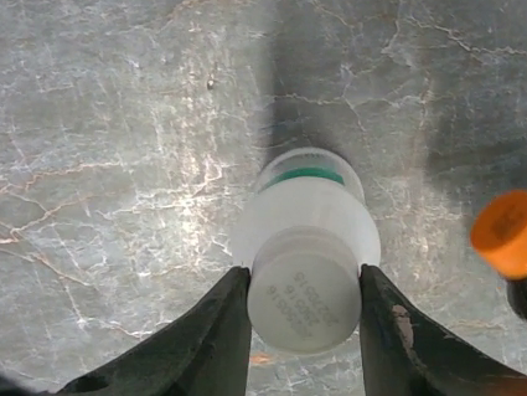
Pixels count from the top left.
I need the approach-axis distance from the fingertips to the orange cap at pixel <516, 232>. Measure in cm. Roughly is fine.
3 centimeters
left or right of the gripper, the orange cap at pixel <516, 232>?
right
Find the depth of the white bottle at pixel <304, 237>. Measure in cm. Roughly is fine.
14 centimeters
